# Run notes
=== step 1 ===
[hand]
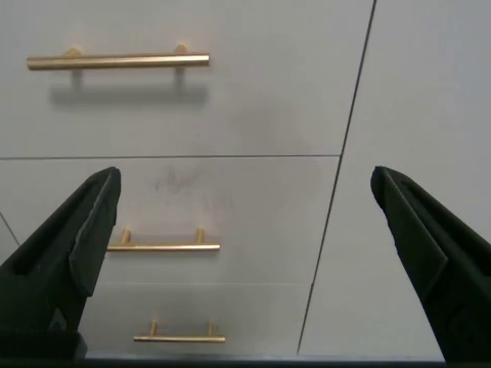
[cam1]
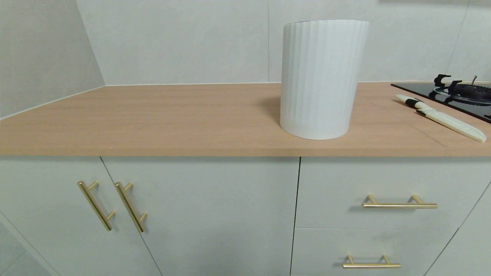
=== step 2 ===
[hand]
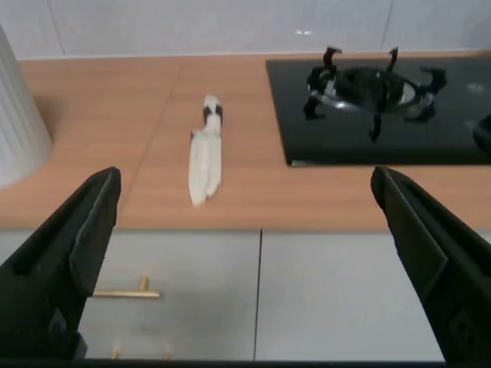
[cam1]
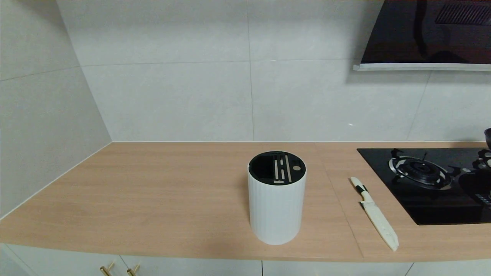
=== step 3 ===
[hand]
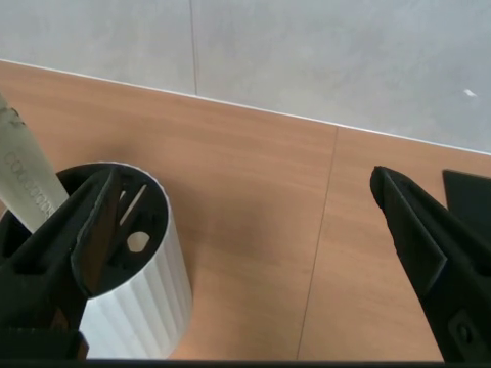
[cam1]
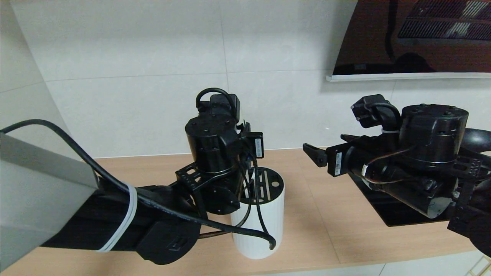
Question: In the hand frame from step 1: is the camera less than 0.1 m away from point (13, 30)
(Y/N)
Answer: N.

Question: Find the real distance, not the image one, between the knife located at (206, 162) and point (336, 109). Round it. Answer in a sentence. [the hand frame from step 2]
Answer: Measured in 3D, the distance from the knife located at (206, 162) to point (336, 109) is 0.24 m.

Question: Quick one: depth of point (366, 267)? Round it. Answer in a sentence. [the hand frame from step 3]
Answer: The distance between the camera and point (366, 267) comes out to 0.47 m.

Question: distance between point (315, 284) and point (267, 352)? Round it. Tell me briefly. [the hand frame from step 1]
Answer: From point (315, 284) to point (267, 352) it is 0.26 m.

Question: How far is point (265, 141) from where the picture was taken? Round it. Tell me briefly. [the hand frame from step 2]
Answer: Point (265, 141) has a depth from the camera of 0.44 m.

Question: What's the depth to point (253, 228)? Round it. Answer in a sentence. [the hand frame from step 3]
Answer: The estimated depth of point (253, 228) from the camera is 0.51 m.

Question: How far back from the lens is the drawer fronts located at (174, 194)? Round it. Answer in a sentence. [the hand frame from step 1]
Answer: The drawer fronts located at (174, 194) lie at roughly 0.39 m from the camera.

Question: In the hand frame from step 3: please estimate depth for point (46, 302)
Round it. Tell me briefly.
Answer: Looking through the camera, point (46, 302) is about 0.07 m away.

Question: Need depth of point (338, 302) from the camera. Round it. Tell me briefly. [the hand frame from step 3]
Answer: Measured from the camera, point (338, 302) is 0.44 m away.

